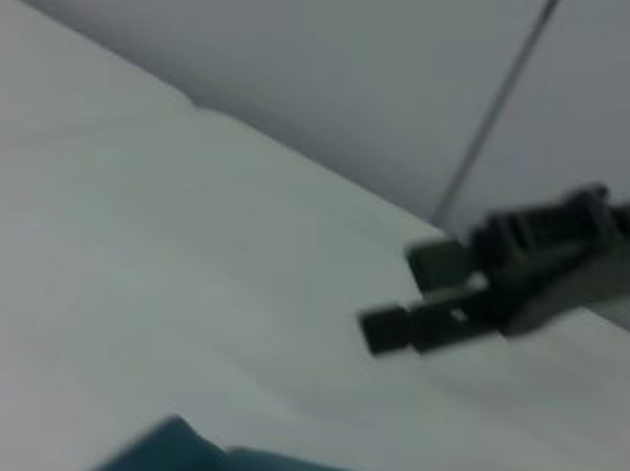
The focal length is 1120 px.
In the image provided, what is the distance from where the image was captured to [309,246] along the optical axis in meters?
0.683

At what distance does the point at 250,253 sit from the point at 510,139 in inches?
10.38

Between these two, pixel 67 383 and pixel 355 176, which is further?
pixel 355 176

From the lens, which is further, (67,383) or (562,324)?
(562,324)

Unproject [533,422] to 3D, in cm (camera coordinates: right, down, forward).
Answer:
(11.2, 9.7, 59.1)

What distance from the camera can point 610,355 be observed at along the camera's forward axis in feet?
2.374

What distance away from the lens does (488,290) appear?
42.6cm

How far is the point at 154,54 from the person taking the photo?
2.997 ft

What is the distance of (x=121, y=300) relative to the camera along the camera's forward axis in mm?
525

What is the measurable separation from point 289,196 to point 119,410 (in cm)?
32.9

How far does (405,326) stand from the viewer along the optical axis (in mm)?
425

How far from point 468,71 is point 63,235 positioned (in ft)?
1.207

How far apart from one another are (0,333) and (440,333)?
17.9 cm

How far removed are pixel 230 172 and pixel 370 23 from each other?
0.177 metres

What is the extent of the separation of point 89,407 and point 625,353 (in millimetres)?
417

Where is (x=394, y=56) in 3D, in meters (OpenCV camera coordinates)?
(0.058, -0.132, 0.837)

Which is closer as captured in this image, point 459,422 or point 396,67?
point 459,422

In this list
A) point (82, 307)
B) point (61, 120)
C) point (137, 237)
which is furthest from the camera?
point (61, 120)

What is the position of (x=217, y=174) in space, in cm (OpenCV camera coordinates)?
(-6.4, -4.0, 73.3)

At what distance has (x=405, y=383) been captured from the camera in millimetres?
569

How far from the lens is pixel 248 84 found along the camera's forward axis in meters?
0.886

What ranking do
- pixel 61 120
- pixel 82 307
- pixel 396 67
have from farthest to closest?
pixel 396 67 > pixel 61 120 > pixel 82 307

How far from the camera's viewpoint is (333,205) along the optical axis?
0.772 meters
